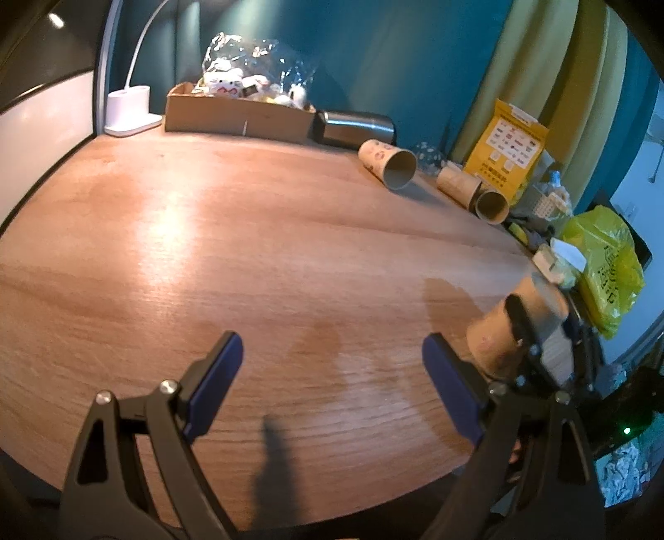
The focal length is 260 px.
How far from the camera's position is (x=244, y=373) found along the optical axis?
126mm

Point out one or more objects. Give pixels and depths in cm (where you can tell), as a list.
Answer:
- yellow bag (606, 266)
- metal flask (357, 127): 41.9 cm
- yellow pouch (513, 146): 41.1 cm

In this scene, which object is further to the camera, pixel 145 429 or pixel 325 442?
pixel 325 442

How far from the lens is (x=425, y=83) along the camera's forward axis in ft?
1.278

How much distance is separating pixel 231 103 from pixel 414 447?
448 mm

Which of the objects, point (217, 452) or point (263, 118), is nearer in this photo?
point (217, 452)

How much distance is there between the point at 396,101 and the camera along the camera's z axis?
1.387 ft

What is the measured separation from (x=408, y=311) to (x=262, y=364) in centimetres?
12.1

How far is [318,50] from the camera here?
324 mm

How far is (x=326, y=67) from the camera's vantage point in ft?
1.158

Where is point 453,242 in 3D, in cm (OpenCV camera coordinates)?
(16.5, -3.6, 30.8)

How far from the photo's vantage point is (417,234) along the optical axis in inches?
11.36

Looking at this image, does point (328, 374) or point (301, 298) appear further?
point (301, 298)

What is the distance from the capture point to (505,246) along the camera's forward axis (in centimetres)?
38.2

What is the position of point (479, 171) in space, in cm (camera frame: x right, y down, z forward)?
(36.1, -23.5, 50.3)

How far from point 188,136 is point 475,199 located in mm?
513

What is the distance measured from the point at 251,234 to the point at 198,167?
133mm

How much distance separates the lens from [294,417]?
118 mm
